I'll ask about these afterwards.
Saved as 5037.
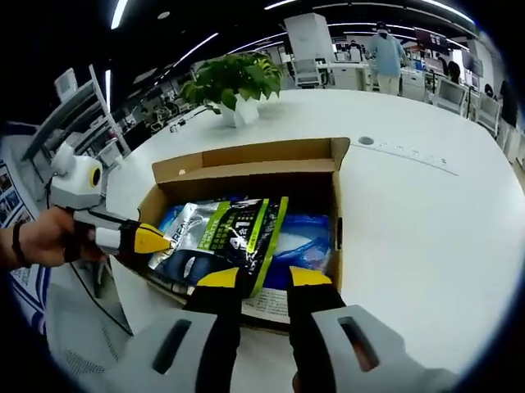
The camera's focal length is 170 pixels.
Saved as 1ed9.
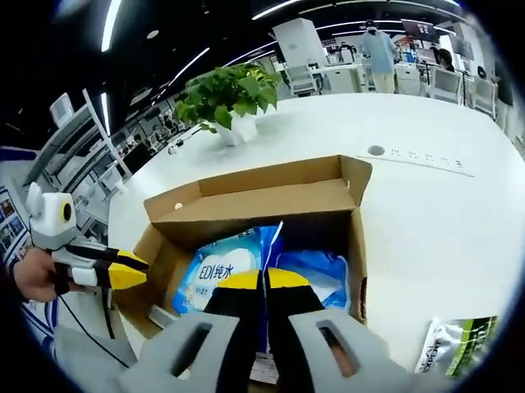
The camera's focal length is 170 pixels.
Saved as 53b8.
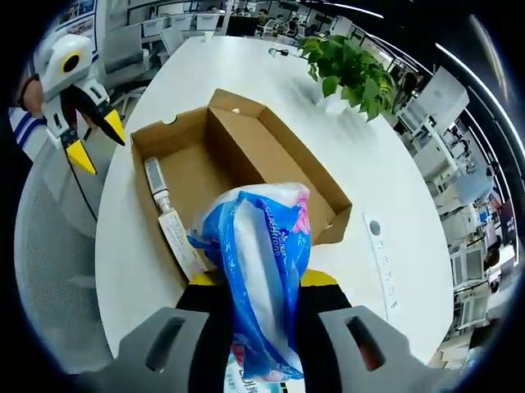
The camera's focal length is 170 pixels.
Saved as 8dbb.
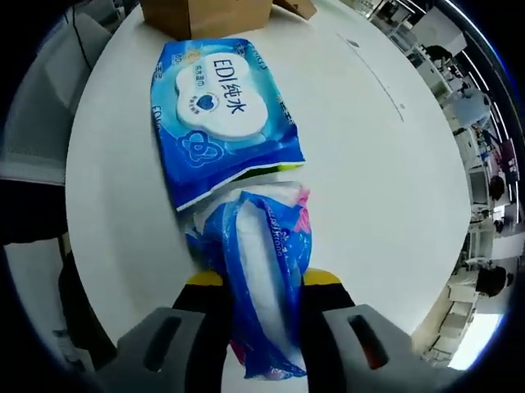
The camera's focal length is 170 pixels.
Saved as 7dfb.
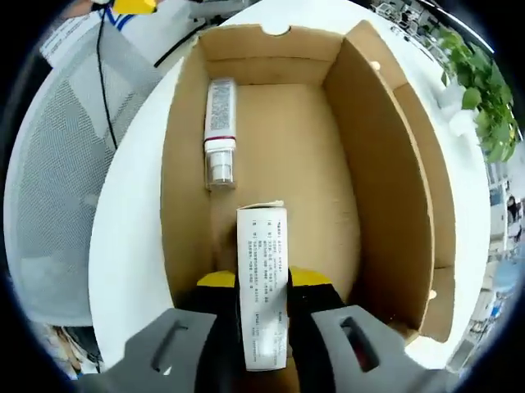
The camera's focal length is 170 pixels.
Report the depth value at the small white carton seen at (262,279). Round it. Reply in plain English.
The camera is separated from the small white carton seen at (262,279) by 3 inches.
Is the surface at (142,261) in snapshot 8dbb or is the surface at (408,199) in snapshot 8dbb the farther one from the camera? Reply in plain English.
Of the two, the surface at (142,261) in snapshot 8dbb and the surface at (408,199) in snapshot 8dbb, the farther is the surface at (408,199) in snapshot 8dbb.
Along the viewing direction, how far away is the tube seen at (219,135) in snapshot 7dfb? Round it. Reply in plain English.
The image puts the tube seen at (219,135) in snapshot 7dfb at a depth of 5 inches.
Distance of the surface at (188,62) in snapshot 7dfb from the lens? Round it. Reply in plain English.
The surface at (188,62) in snapshot 7dfb sits 4 inches from the camera.
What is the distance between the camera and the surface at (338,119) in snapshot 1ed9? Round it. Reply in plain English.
The distance from the camera to the surface at (338,119) in snapshot 1ed9 is 19 inches.
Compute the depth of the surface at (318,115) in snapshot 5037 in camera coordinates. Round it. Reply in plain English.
The distance from the camera to the surface at (318,115) in snapshot 5037 comes out to 20 inches.
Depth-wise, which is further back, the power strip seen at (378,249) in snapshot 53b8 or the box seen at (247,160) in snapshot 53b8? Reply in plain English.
Looking at the power strip seen at (378,249) in snapshot 53b8 and the box seen at (247,160) in snapshot 53b8, the one further back is the power strip.
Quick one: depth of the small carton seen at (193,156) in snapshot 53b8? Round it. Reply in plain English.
From where the picture was taken, the small carton seen at (193,156) in snapshot 53b8 is about 13 inches away.
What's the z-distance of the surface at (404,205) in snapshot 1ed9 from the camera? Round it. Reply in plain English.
The camera depth at the surface at (404,205) in snapshot 1ed9 is 8 inches.
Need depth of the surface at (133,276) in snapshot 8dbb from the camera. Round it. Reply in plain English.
The distance from the camera to the surface at (133,276) in snapshot 8dbb is 5 inches.
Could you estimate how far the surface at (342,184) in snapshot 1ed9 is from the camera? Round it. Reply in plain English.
Along the camera's viewing axis, the surface at (342,184) in snapshot 1ed9 is 9 inches out.
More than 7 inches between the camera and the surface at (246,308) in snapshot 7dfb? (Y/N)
N
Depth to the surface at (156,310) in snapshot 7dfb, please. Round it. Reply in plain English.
The distance between the lens and the surface at (156,310) in snapshot 7dfb is 5 inches.
